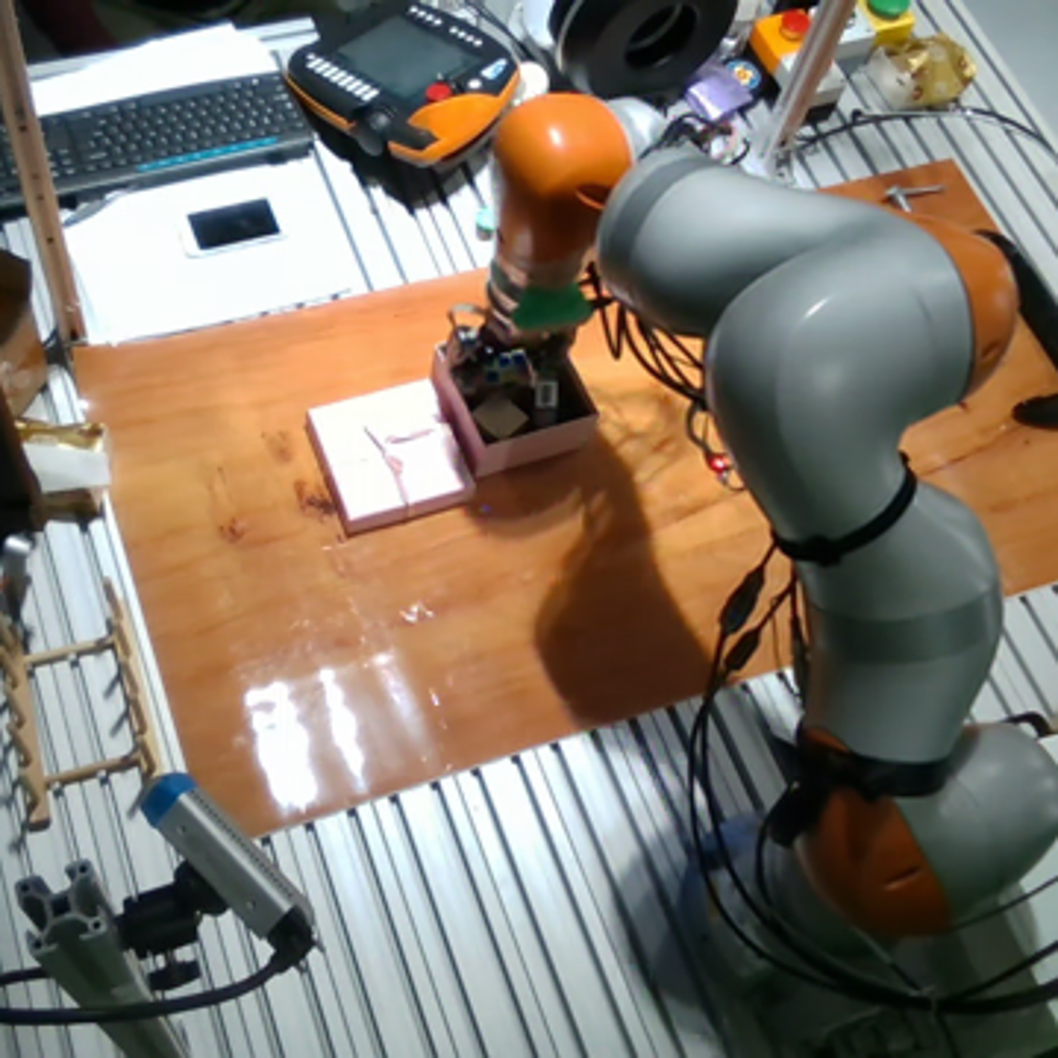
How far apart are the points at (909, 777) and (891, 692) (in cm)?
6.3
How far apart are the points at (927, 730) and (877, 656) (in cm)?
6.2
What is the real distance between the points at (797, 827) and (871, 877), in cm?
6.2
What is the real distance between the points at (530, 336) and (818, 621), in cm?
54.5
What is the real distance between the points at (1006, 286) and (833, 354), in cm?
14.0
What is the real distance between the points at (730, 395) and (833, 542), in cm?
12.4
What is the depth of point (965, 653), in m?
0.914
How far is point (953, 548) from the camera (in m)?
0.893
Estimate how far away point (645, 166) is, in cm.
103.8
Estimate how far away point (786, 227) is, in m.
0.952
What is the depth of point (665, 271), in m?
0.991
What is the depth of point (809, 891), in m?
0.982
